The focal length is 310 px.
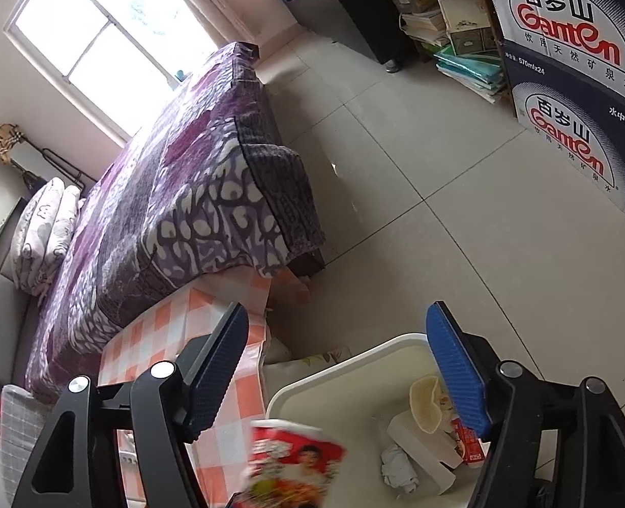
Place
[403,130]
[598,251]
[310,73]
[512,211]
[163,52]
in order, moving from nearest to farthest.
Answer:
[598,251], [512,211], [403,130], [310,73], [163,52]

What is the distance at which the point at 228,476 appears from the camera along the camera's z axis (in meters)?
0.321

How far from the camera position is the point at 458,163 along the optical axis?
2.159ft

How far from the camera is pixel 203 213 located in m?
0.534

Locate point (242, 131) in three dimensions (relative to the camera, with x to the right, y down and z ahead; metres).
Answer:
(-0.150, -0.251, 0.605)

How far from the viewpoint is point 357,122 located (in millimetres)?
961

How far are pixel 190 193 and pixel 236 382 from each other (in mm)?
342

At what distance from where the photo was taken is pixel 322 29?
1.360 metres

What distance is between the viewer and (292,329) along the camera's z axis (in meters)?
0.721

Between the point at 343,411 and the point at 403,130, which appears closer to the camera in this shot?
the point at 343,411

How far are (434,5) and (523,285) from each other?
2.639 ft

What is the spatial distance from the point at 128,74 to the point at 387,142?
7.761 ft

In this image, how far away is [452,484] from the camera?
0.342 metres

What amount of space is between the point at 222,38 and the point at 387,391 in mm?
2336

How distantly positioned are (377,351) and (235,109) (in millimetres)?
636

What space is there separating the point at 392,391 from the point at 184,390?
0.413m

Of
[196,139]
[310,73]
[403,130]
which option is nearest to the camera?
[196,139]

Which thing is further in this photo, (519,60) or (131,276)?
(131,276)

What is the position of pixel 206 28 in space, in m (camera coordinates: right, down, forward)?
(-0.805, -1.575, 1.718)

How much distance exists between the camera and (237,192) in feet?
1.707

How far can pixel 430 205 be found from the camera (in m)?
0.656

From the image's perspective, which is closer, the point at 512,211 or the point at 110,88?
the point at 512,211

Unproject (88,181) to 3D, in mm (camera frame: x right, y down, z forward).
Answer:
(-2129, -616, 2346)
